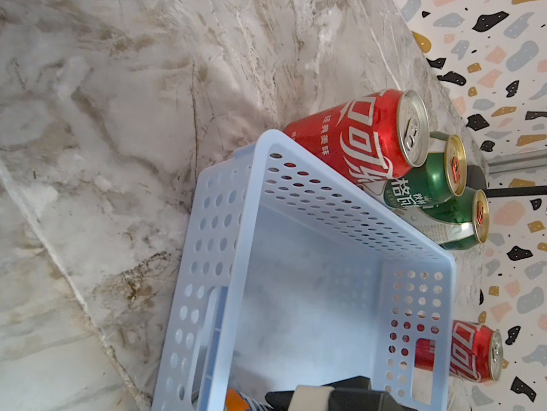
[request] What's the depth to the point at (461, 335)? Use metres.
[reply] About 0.424m.
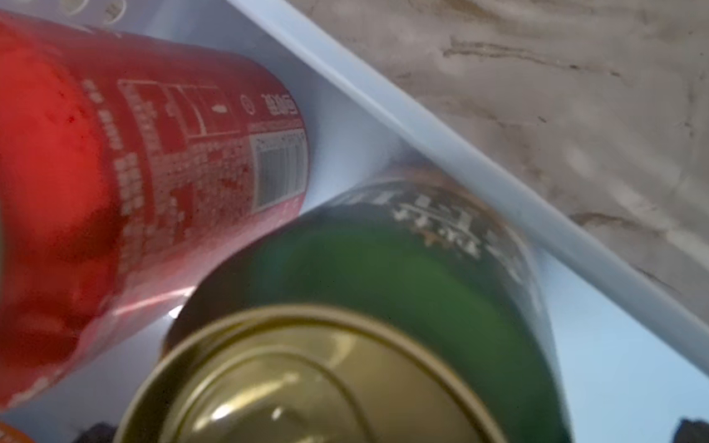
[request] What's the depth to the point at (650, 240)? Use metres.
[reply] About 0.164m.
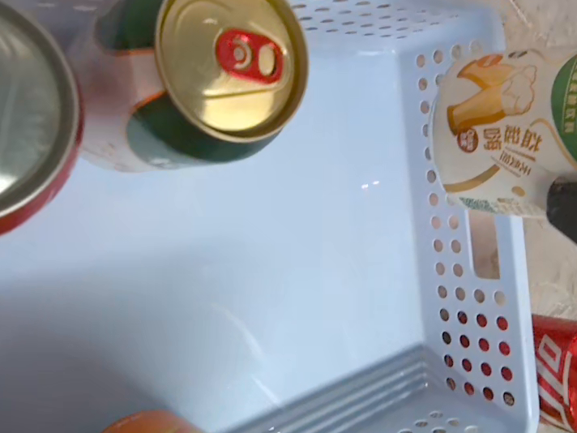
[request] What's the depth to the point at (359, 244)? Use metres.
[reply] About 0.349m.
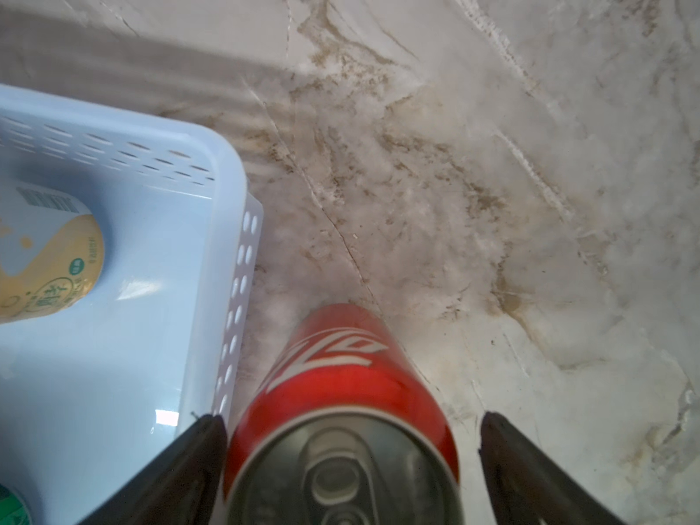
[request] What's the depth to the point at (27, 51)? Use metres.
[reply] About 0.171m.
